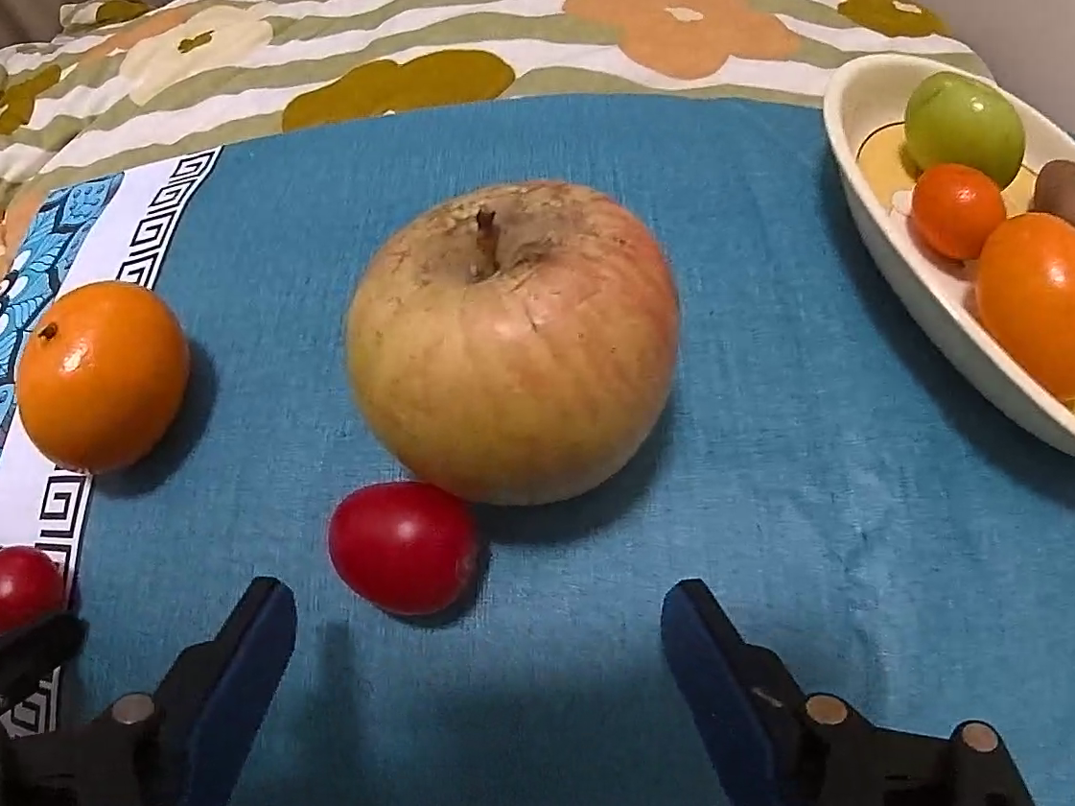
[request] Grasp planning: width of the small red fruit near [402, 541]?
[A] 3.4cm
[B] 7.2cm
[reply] A
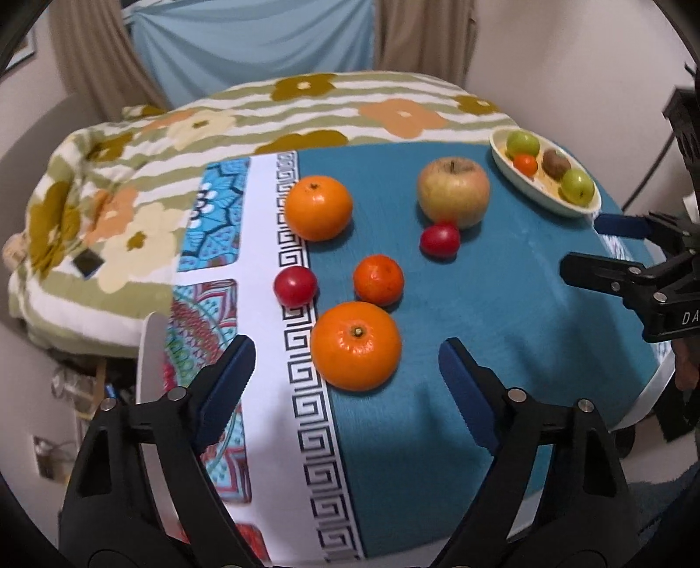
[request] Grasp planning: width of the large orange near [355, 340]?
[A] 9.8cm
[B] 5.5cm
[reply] B
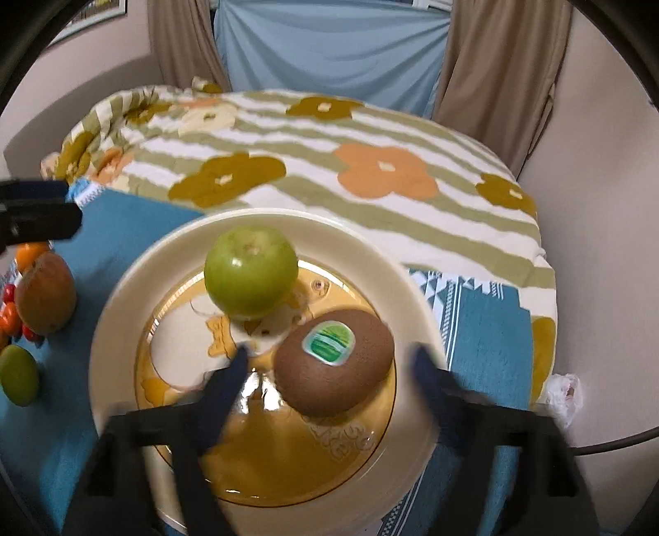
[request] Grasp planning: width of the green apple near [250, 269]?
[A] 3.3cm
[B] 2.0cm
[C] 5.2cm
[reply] C
